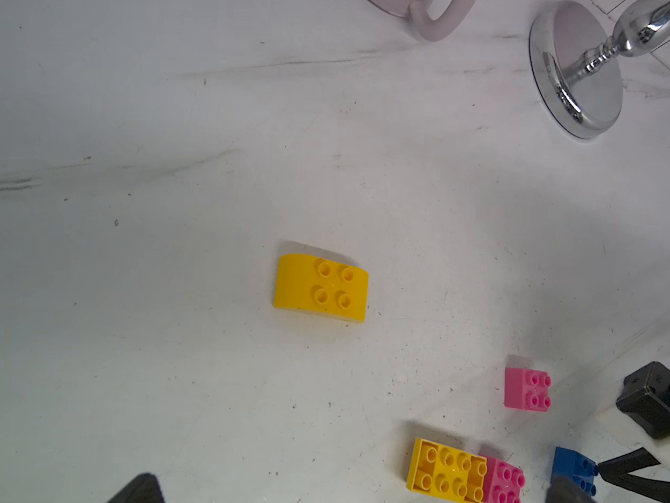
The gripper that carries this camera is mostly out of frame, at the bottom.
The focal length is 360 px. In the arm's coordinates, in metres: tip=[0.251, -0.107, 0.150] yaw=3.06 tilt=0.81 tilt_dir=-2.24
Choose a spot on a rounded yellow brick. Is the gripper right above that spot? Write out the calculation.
Rounded yellow brick: pixel (322, 288)
Where the gripper would land: (240, 420)
Offset right in the picture ≈ 0.041 m
Offset up in the picture ≈ 0.072 m
Picture right, in the arm's axes = (cos(yaw), sin(yaw)) = (cos(3.06), sin(3.06)) = (-0.997, 0.082)
Picture up, in the arm's axes = (-sin(yaw), cos(yaw)) = (-0.082, -0.997)
Move = offset right · picture right + offset up · picture up = 0.041 · (-0.997, 0.082) + 0.072 · (-0.082, -0.997) = (-0.047, -0.068) m
Goal = tip + move = (0.251, -0.107) + (-0.047, -0.068) = (0.204, -0.175) m
Length of the move = √((-0.047)² + (-0.068)²) = 0.083 m
Lined up (within 0.02 m)? 0.083 ≥ 0.02, so no
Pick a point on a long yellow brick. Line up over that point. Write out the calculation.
Long yellow brick: pixel (447, 471)
Where the gripper would land: (240, 420)
Offset right in the picture ≈ 0.139 m
Offset up in the picture ≈ -0.041 m
Picture right, in the arm's axes = (cos(yaw), sin(yaw)) = (cos(3.06), sin(3.06)) = (-0.997, 0.082)
Picture up, in the arm's axes = (-sin(yaw), cos(yaw)) = (-0.082, -0.997)
Move = offset right · picture right + offset up · picture up = 0.139 · (-0.997, 0.082) + (-0.041) · (-0.082, -0.997) = (-0.135, 0.052) m
Goal = tip + move = (0.251, -0.107) + (-0.135, 0.052) = (0.116, -0.055) m
Length of the move = √((-0.135)² + 0.052²) = 0.145 m
Lined up already (within 0.02 m)? 0.145 ≥ 0.02, so no
